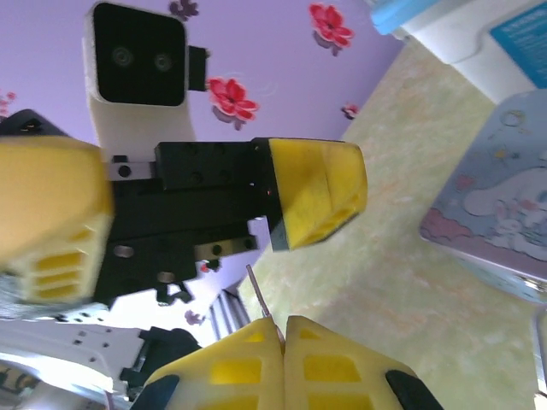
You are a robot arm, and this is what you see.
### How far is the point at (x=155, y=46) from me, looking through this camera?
0.15 m

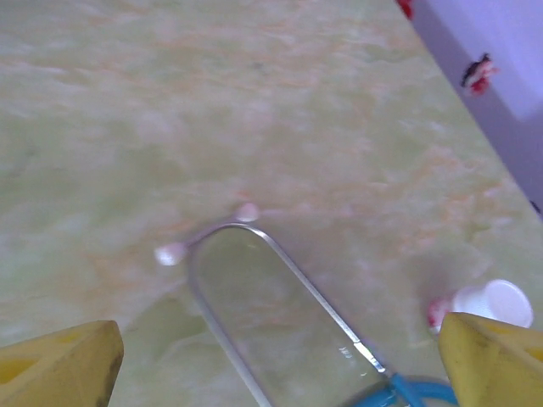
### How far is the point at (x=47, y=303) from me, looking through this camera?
0.17 m

